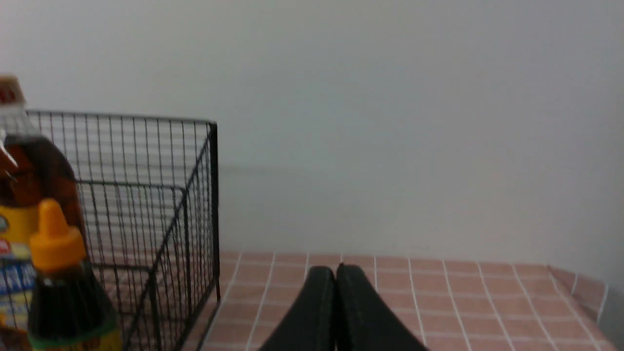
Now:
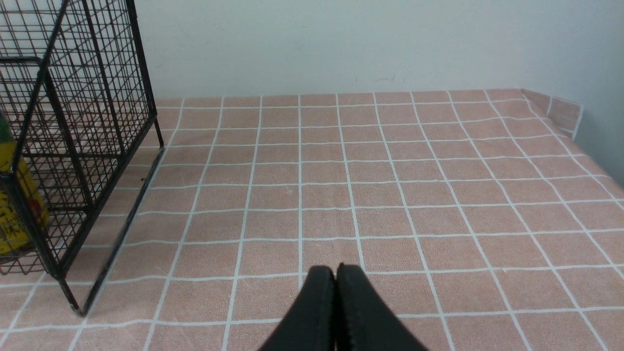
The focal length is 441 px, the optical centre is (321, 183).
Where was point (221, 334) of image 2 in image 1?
out of view
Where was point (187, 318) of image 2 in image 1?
out of view
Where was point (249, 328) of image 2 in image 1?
out of view
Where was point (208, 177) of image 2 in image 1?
[255, 336]
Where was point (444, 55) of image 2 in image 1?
[474, 230]
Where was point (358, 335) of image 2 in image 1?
on the gripper
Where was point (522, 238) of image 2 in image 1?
out of view
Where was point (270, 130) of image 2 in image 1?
hidden
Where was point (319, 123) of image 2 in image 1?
hidden
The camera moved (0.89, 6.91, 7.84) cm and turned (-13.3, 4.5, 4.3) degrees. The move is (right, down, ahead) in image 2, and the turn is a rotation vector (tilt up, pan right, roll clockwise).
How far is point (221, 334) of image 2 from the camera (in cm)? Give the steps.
Same point in image 1: out of view, so can't triangulate
Depth ~ 28.9 cm
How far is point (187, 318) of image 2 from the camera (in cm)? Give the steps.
Same point in image 1: out of view, so can't triangulate
Depth ~ 30.1 cm
